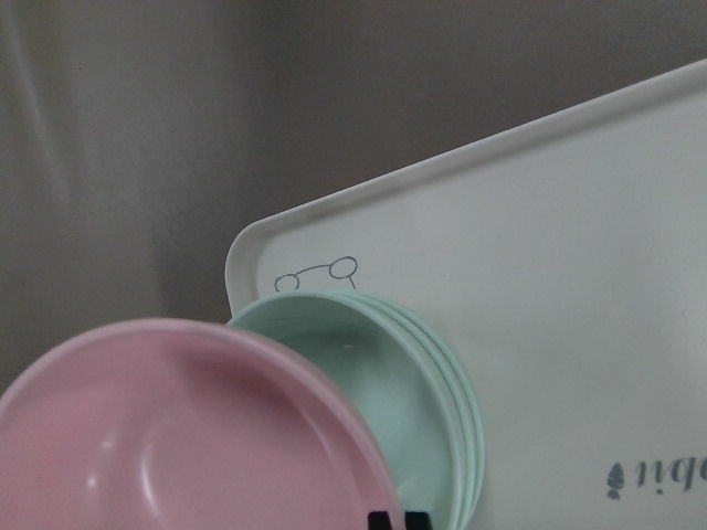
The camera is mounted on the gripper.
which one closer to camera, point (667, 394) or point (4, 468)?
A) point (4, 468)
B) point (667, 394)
A

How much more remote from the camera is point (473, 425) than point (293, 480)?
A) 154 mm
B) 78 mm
B

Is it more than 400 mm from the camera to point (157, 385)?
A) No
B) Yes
A

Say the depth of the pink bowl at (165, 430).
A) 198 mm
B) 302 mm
A

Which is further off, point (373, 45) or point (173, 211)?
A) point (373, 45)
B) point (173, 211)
B

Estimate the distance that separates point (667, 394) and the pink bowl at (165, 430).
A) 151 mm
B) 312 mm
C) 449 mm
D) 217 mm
D

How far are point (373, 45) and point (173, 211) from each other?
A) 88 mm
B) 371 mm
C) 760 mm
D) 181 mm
D

